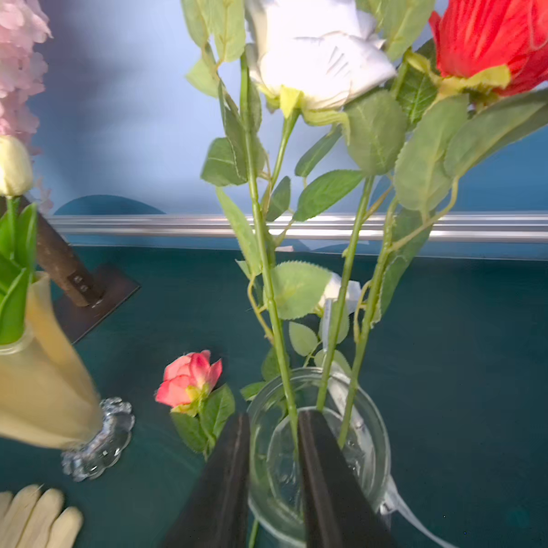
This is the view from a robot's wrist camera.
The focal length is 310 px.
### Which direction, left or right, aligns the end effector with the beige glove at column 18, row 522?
left

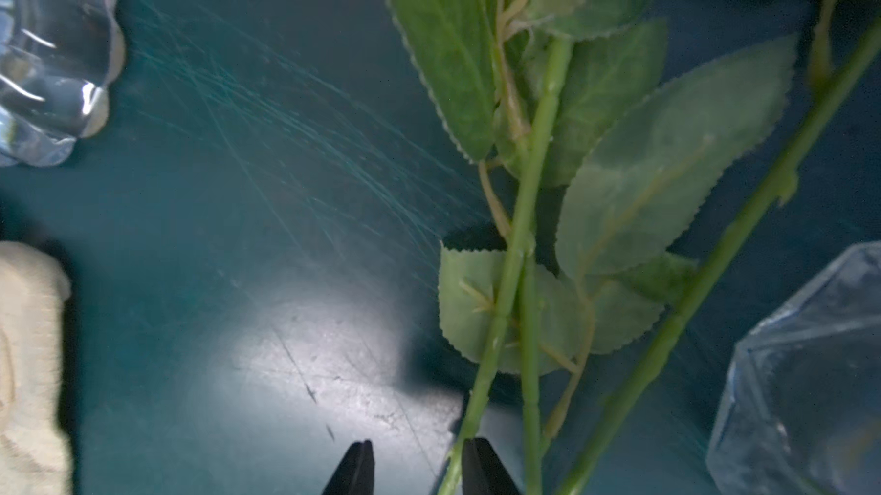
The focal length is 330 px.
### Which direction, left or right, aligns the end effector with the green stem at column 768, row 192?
right

